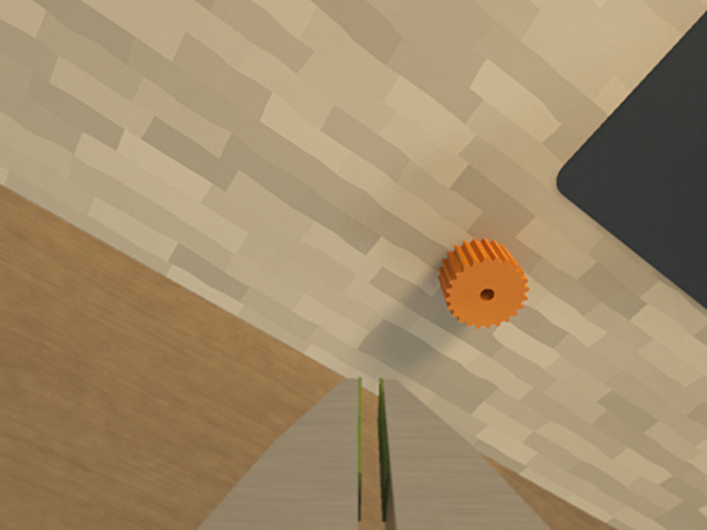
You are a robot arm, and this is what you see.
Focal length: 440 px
**Which is at less depth: the gear at <477, 275> or the spot at <39, 477>? Answer in a sentence.**
Of the gear at <477, 275> and the spot at <39, 477>, nearest the camera position is the gear at <477, 275>.

**Looking at this photo, what's the depth of the spot at <355, 69>? Roughly is fine. Answer in a sentence.**
The camera is separated from the spot at <355, 69> by 18 cm.

**Which is nearer in depth, the spot at <261, 286> or the spot at <154, 327>? Answer in a sentence.**
Depth-wise, of the spot at <261, 286> and the spot at <154, 327>, the nearer is the spot at <261, 286>.

